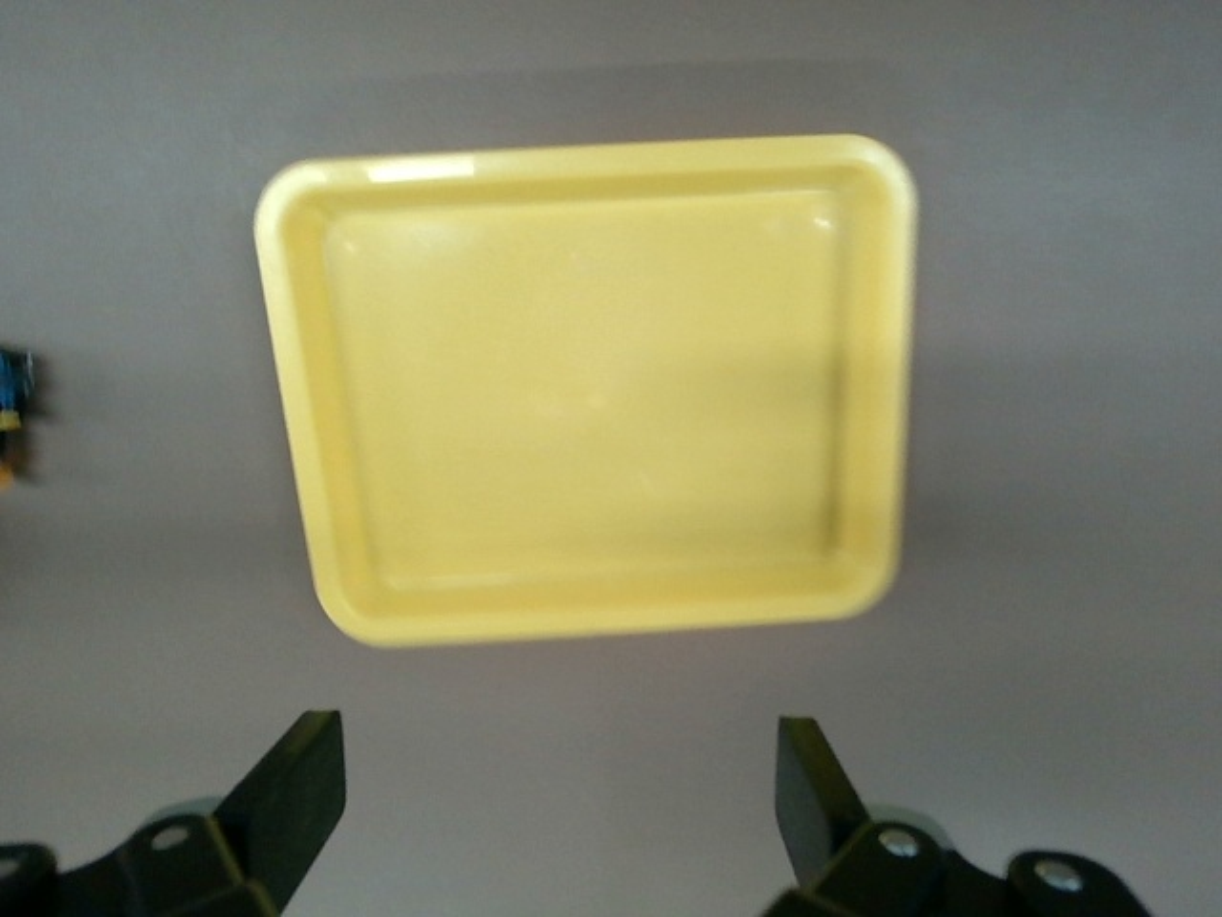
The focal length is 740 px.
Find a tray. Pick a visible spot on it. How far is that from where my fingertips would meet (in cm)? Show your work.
Where the fingertips would meet: at (567, 730), depth: about 16.4 cm
Tray: at (596, 381), depth: about 42.3 cm
Ahead = object depth - fingertip depth = 42.3 - 16.4 = 25.9 cm
Right of the fingertips: about 0.0 cm
Down from the fingertips: about -10.6 cm
Distance = sqrt(ahead^2 + right^2 + down^2) = sqrt(25.9^2 + 0.0^2 + (-10.6)^2) = 28.0 cm
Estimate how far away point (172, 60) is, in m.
0.374
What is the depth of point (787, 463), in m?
0.440
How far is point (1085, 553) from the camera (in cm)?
46.0
